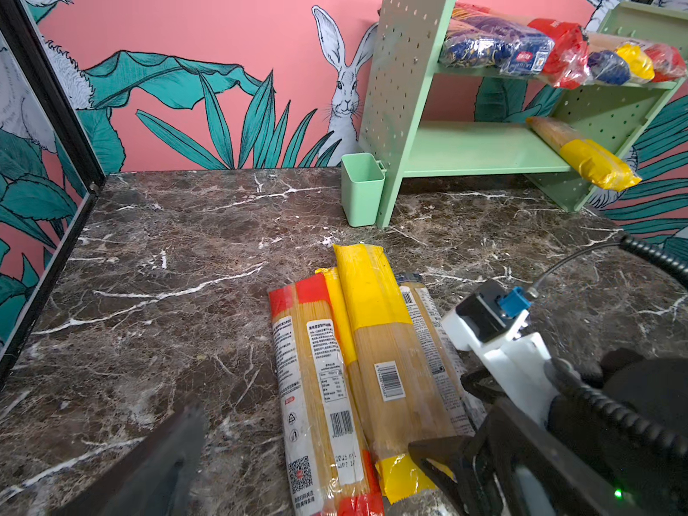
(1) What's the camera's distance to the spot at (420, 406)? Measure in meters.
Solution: 0.305 meters
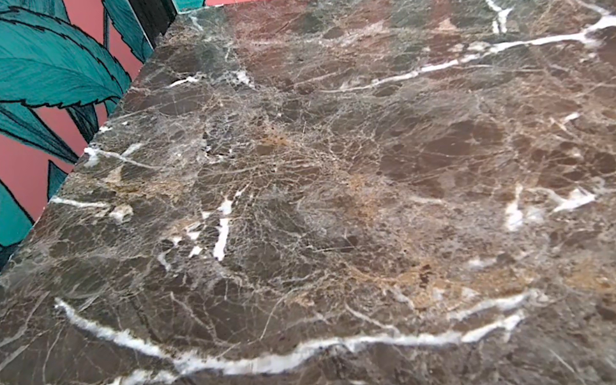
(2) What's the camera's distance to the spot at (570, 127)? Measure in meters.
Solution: 0.225 meters
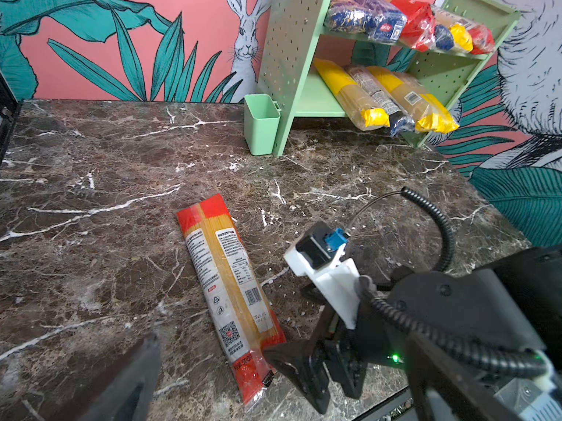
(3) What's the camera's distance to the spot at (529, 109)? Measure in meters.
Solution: 0.670 meters
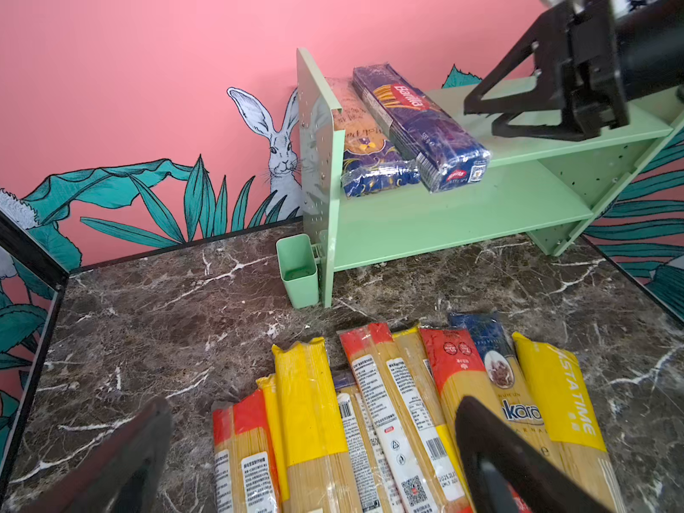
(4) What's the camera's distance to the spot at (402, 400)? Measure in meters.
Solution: 0.426 meters
